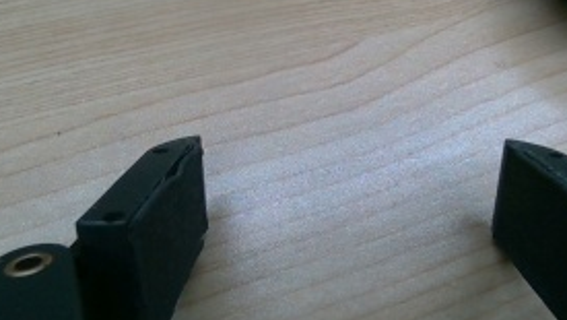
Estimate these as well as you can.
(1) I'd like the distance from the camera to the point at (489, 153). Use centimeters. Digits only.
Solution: 11.4
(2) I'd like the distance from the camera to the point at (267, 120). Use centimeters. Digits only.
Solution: 12.2
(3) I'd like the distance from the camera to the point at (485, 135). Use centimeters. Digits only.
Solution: 11.7
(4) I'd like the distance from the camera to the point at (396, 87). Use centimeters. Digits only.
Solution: 12.5
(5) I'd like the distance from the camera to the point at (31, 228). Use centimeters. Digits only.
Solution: 11.1
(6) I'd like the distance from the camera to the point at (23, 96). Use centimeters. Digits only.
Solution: 12.9
